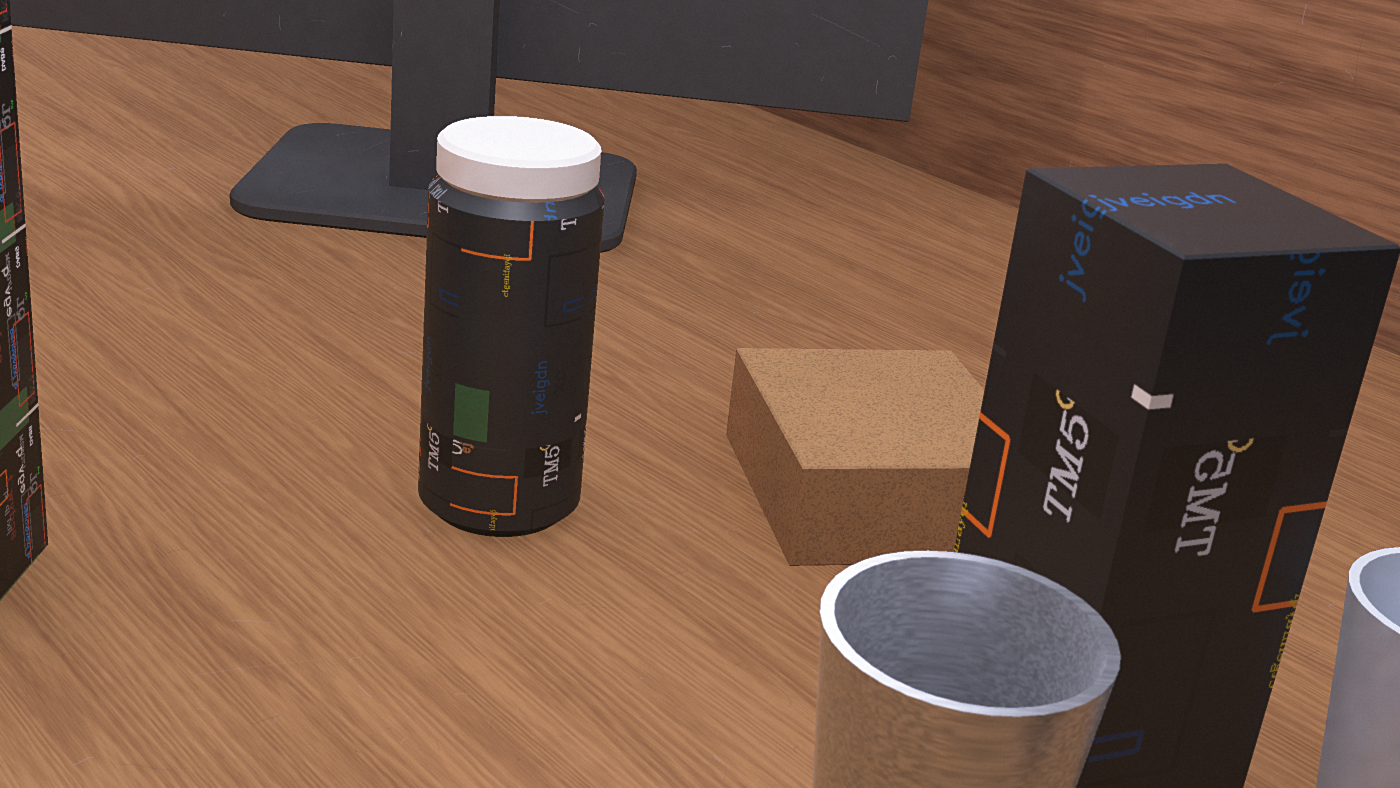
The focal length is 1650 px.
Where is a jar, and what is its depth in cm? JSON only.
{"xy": [508, 323], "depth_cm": 57.8}
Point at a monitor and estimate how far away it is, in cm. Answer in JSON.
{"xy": [515, 44], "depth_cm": 94.2}
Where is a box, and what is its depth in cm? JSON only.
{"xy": [855, 448], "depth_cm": 62.4}
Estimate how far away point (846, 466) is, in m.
0.609
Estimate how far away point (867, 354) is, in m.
0.709
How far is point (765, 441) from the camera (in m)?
0.656
